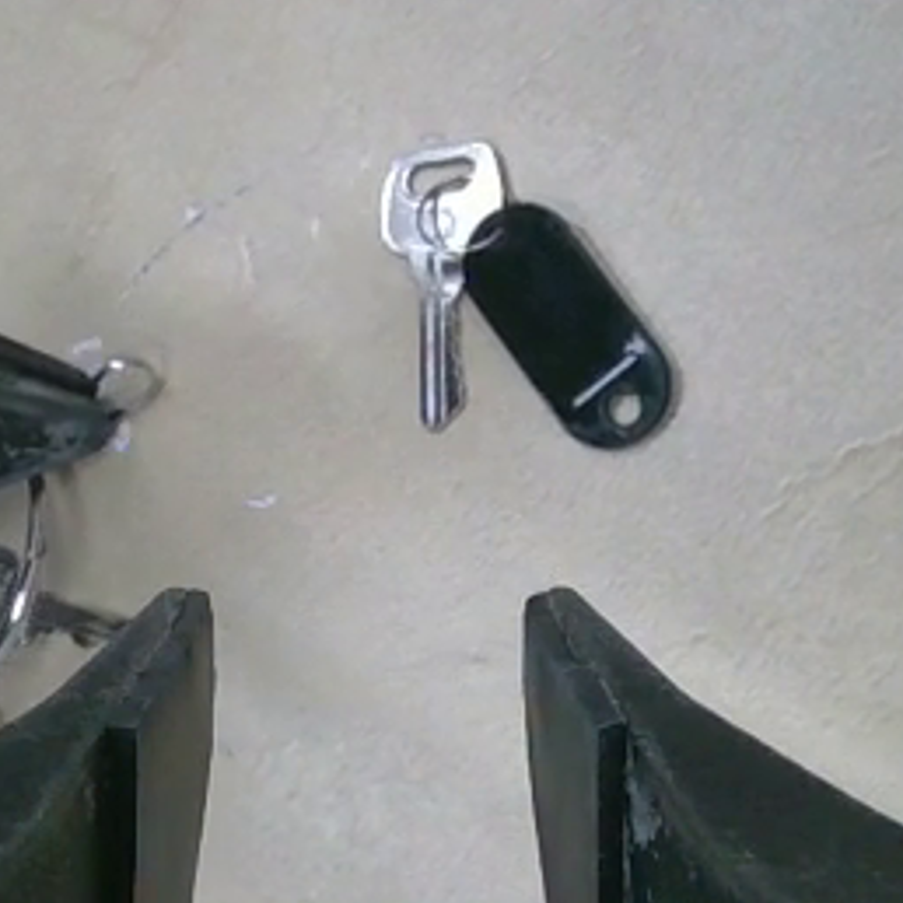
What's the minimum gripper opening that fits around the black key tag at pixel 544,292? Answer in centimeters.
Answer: 2.2 cm
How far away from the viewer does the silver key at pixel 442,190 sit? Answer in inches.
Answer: 10.1 in
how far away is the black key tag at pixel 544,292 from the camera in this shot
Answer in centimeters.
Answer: 24.4 cm
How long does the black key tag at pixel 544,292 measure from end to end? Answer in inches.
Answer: 1.9 in
